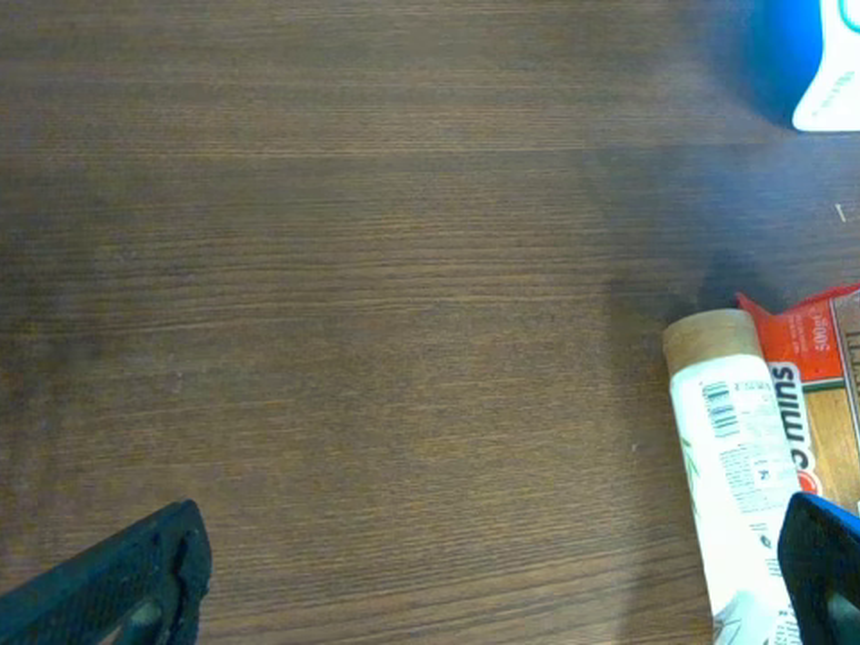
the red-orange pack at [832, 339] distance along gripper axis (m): 0.19
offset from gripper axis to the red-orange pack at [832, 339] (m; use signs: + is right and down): 0.17, 0.06
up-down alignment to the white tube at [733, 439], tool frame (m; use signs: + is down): 0.10
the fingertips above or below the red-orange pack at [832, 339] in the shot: below
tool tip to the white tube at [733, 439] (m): 0.22
